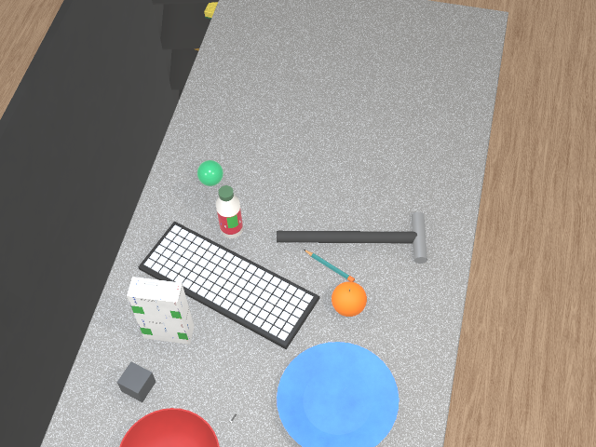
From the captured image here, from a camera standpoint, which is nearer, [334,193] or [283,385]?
[283,385]

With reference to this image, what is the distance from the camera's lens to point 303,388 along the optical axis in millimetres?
1652

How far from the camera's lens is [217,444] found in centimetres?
155.8

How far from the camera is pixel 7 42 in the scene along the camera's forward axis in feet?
10.94

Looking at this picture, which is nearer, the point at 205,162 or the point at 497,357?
the point at 205,162

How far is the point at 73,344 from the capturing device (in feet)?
7.71

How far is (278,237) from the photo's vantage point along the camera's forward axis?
5.948ft

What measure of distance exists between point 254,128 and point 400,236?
0.44 metres

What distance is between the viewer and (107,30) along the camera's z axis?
218.9cm

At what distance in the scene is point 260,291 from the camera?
5.752 ft

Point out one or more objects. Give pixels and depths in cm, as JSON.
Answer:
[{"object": "ball", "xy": [209, 172], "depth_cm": 187.0}, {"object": "cube", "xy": [136, 382], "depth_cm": 162.2}]

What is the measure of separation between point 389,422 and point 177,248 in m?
0.57

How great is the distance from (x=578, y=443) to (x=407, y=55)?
1.20 metres

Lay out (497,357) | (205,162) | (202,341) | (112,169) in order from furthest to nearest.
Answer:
(497,357) → (112,169) → (205,162) → (202,341)

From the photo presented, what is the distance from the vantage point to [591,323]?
264.8 cm

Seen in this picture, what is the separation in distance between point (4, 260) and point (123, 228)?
0.72 m

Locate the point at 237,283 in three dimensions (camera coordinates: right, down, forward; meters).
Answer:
(-0.124, 0.122, 1.763)

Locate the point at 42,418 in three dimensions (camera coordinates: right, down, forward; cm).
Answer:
(-65.7, 50.1, 223.7)
